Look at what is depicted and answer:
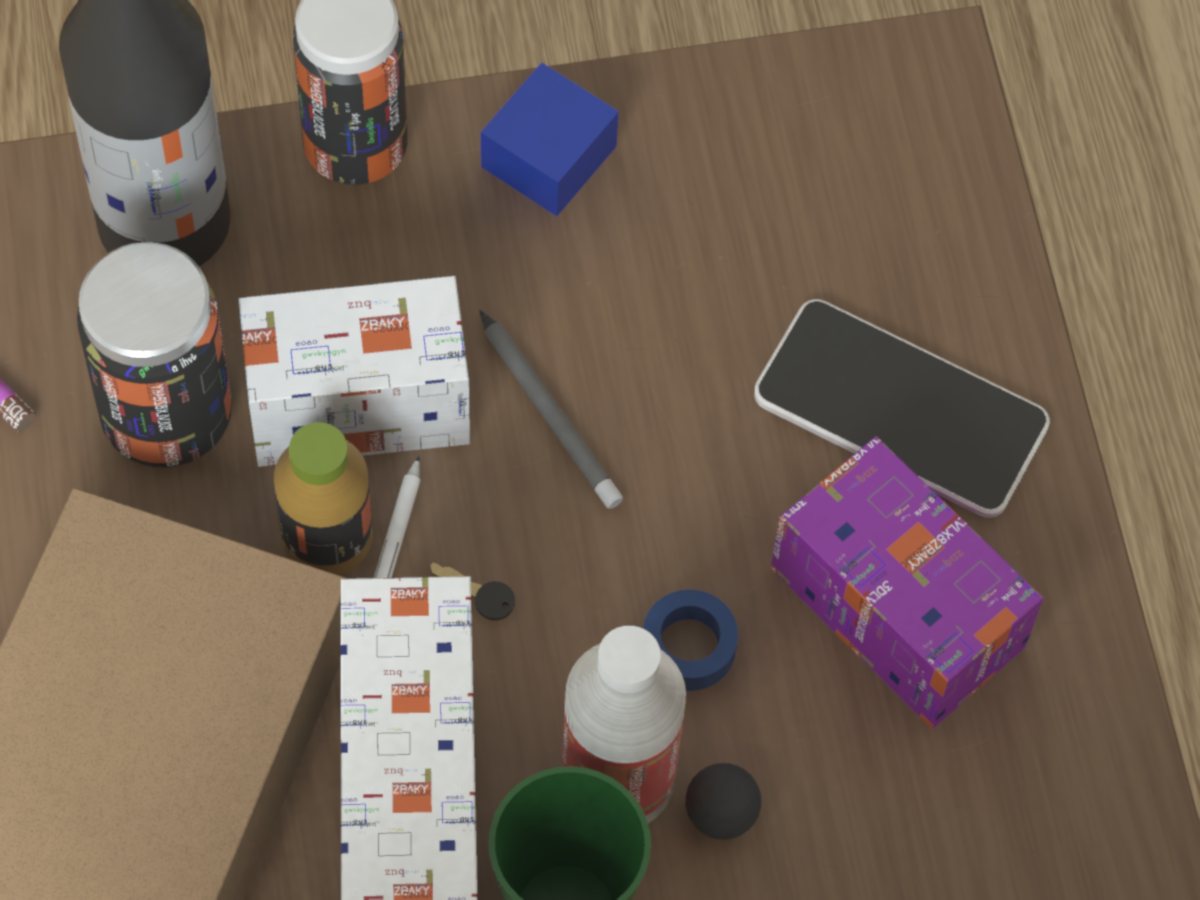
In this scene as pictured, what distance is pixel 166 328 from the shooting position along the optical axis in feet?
5.79

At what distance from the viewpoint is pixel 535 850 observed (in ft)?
5.76

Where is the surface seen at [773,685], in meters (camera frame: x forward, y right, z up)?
(1.835, 0.093, -0.126)

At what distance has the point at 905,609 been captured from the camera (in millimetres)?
1780

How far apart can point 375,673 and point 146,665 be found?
14.0cm

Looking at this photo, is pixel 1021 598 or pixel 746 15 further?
pixel 746 15

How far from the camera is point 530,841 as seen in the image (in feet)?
5.72

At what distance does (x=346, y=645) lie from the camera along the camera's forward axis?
1.69m

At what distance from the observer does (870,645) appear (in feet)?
5.96

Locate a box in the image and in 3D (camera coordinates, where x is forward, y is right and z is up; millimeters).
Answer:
[904, 581], at (1787, 159, -69)

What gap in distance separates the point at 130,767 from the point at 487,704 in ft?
0.67

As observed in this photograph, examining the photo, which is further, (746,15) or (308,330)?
(746,15)

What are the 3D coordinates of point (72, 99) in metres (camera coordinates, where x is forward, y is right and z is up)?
(1.794, -0.276, 0.184)

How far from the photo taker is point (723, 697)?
1831 mm

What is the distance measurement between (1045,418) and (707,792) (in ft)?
0.99

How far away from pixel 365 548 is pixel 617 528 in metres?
0.14

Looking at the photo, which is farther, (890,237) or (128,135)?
(890,237)

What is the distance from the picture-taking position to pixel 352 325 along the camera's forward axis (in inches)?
72.06
